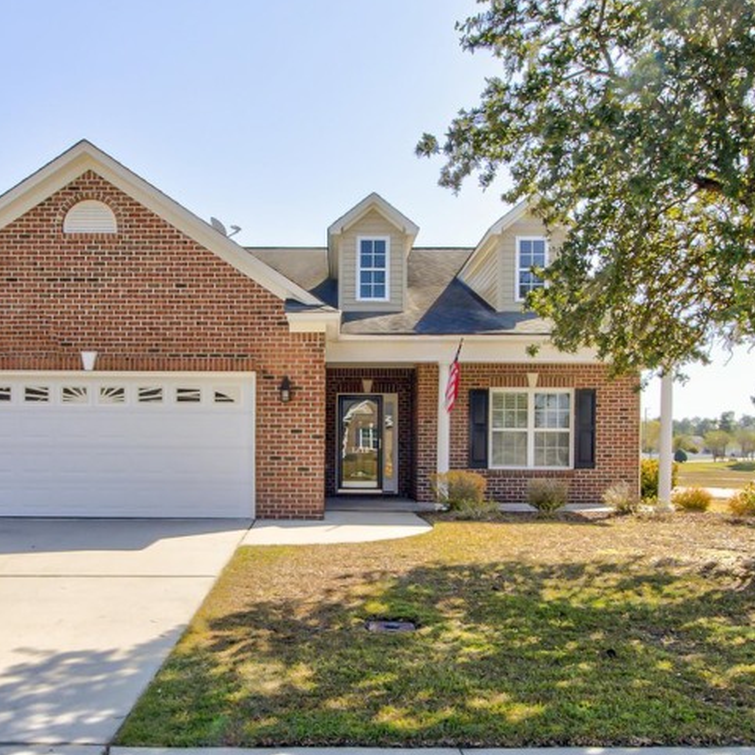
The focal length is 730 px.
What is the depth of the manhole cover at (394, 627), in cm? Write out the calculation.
Opposite edges: (365, 626), (417, 626)
True size ≈ 40.2 cm
Apparent size = 417 - 365 = 52 px
Distance from the camera = focal length * true size / apparent size = 730 * 40.2 / 52 = 564.3 cm
